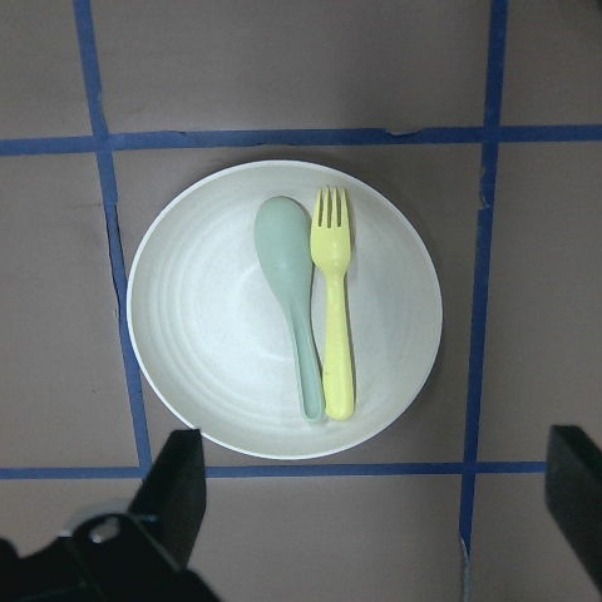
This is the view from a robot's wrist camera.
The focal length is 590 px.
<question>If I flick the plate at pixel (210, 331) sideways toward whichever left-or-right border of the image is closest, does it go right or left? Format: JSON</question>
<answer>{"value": "left"}</answer>
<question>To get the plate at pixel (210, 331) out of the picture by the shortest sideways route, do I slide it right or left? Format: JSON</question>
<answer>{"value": "left"}</answer>
